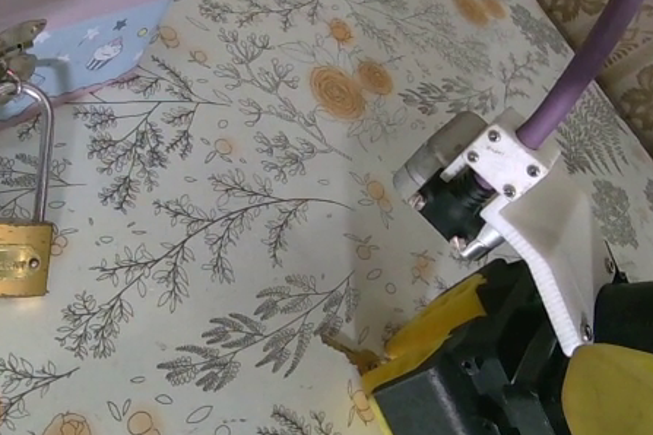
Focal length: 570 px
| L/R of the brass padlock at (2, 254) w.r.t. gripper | left |
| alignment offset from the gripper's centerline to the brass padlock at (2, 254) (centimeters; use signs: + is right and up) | -9.0, -3.5 |
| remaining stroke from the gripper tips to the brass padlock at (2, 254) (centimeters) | 8.7 |
